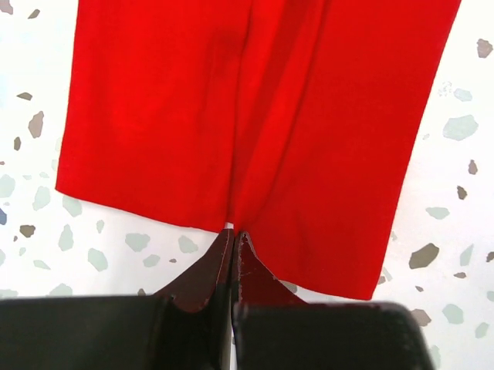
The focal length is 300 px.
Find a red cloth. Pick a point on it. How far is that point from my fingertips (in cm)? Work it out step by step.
Where the fingertips would meet: pixel (235, 237), depth ≈ 14.8 cm
Red cloth: pixel (283, 105), depth ≈ 18.8 cm
Ahead = object depth − fingertip depth = 18.8 − 14.8 = 4.0 cm
Right of the fingertips ≈ 2.8 cm
Down from the fingertips ≈ -7.5 cm
Total distance = √(ahead² + right² + down²) = √(4.0² + 2.8² + (-7.5)²) = 8.9 cm
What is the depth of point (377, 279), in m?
0.197
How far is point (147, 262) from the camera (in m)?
0.222
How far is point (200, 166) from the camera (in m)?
0.203
